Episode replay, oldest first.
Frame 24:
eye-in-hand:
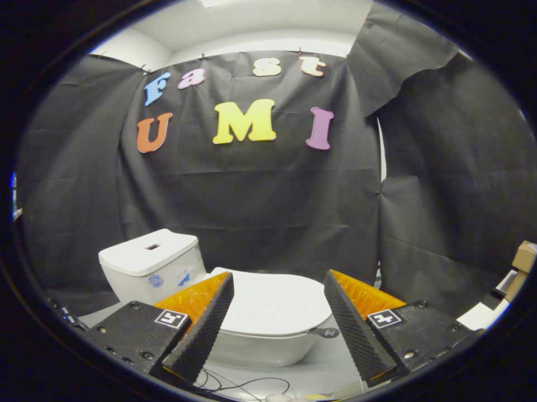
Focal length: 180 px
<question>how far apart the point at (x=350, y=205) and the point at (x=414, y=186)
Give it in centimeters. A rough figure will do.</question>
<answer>44</answer>
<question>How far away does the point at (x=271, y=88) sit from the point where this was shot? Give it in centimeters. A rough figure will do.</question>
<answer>96</answer>
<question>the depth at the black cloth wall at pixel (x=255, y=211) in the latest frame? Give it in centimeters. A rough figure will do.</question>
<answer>111</answer>
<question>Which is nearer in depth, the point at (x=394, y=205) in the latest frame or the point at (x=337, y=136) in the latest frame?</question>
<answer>point at (x=394, y=205) in the latest frame</answer>
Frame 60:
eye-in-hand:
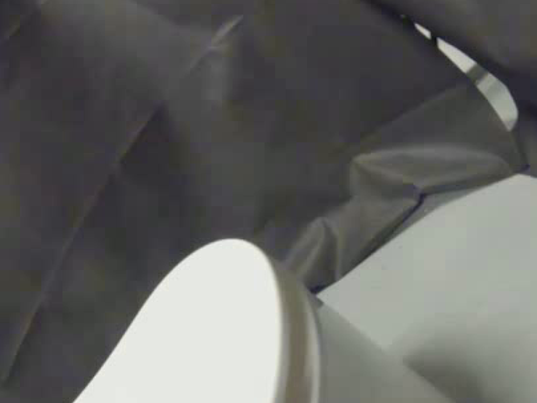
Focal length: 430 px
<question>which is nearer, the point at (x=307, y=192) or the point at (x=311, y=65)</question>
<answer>point at (x=311, y=65)</answer>
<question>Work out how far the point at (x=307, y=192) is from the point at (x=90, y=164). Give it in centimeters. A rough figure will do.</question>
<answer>49</answer>
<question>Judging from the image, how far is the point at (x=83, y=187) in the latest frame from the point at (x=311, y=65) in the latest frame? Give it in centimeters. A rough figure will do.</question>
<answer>55</answer>
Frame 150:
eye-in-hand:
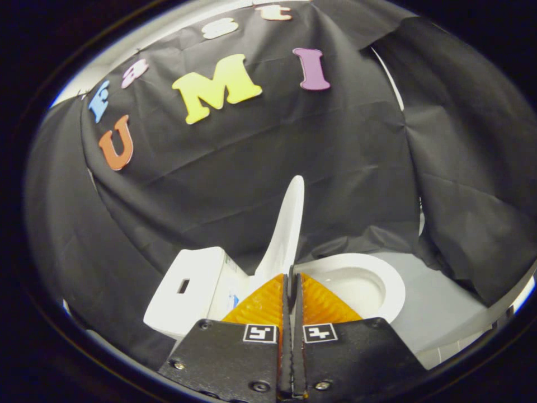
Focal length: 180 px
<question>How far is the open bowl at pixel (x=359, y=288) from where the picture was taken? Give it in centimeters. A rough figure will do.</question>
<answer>40</answer>
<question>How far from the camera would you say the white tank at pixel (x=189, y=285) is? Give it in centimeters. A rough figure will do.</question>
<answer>40</answer>
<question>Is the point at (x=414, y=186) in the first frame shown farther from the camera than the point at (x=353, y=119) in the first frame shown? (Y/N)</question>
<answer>N.</answer>
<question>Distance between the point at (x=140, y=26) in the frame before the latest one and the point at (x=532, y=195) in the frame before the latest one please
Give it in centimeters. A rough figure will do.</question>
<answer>86</answer>
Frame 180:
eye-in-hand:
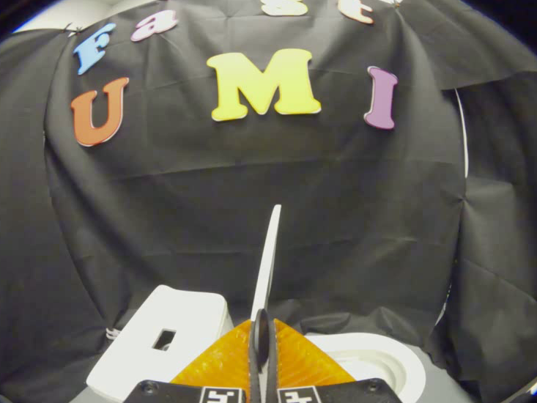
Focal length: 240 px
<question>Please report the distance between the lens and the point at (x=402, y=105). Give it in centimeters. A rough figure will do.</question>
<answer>79</answer>
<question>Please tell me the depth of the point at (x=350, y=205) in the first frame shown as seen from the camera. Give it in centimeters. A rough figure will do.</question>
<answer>103</answer>
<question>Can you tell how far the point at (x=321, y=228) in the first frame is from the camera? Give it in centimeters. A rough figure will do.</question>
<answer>111</answer>
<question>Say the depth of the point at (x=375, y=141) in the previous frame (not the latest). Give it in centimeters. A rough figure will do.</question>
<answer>77</answer>
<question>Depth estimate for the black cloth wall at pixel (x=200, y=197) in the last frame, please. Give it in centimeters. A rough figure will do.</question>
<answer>91</answer>
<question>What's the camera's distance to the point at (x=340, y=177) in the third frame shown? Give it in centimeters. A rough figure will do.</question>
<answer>94</answer>
